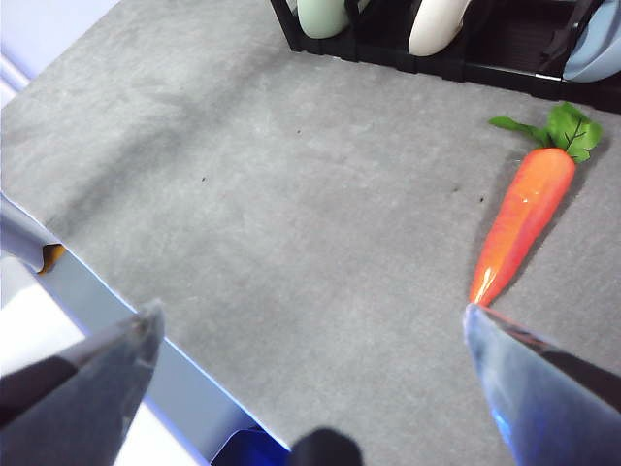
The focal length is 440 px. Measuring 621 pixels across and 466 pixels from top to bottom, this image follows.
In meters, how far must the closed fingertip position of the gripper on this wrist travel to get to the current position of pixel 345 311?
0.24

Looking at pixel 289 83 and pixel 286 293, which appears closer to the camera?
pixel 286 293

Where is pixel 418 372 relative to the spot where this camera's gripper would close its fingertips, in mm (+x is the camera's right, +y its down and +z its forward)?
(74, 78, 191)

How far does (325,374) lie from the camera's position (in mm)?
346

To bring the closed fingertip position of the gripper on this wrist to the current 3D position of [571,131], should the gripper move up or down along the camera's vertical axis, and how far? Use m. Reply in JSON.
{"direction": "up", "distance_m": 0.106}

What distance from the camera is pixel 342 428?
32.2 cm

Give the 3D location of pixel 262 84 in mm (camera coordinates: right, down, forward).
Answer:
(-70, -185, 552)

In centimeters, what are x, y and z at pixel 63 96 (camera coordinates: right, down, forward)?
(-39.9, -21.2, 68.8)

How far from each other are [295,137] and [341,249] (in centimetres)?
15.9

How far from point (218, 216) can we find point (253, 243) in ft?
0.20

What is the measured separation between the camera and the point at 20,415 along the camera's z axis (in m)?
0.07

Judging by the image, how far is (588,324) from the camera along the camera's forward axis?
1.004 feet

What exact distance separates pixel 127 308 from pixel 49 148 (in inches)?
13.03

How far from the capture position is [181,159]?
0.53m

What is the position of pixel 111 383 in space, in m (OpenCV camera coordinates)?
(-0.047, 0.035, 0.101)

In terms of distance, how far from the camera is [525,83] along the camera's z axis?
16.24 inches

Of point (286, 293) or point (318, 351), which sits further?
point (286, 293)

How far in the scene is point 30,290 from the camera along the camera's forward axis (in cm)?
48.9

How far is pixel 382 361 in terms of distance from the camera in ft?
1.11

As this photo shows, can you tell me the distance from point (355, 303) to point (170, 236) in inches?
8.78

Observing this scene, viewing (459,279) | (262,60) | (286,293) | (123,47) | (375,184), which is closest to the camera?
(459,279)

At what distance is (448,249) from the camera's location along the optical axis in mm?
364

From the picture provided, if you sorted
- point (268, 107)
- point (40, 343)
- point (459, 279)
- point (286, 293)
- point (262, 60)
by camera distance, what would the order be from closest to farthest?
1. point (459, 279)
2. point (286, 293)
3. point (40, 343)
4. point (268, 107)
5. point (262, 60)

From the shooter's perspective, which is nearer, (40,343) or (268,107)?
(40,343)

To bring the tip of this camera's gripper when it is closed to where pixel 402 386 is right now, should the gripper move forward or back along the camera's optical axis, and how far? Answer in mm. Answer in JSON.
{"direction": "forward", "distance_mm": 190}

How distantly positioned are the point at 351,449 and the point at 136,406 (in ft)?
0.19

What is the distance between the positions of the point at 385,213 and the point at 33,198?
0.47 m
